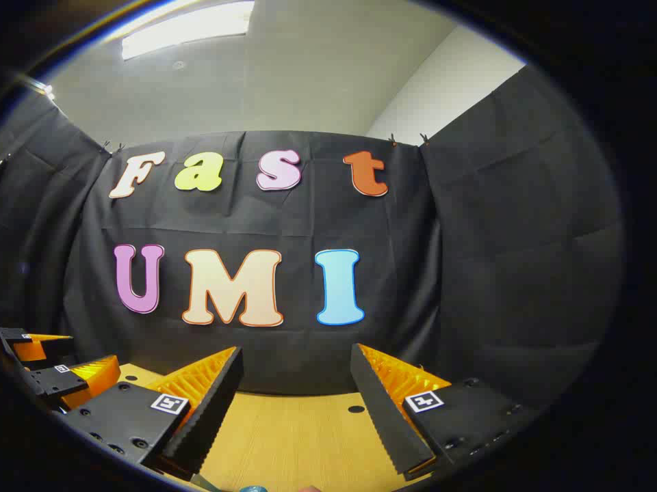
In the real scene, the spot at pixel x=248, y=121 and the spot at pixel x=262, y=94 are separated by 0.47 m, point to point.
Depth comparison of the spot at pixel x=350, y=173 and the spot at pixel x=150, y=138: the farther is the spot at pixel x=150, y=138.
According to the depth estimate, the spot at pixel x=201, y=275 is 0.69 m from the camera.
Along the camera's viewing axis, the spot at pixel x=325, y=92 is 1.68 m out.
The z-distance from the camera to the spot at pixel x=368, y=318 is 0.78 m.
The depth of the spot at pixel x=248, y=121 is 1.99 m.
